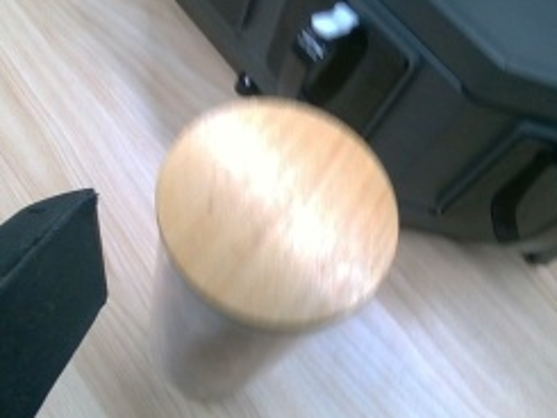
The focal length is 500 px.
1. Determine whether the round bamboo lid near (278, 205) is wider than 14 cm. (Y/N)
N
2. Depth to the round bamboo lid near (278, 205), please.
13.2 cm
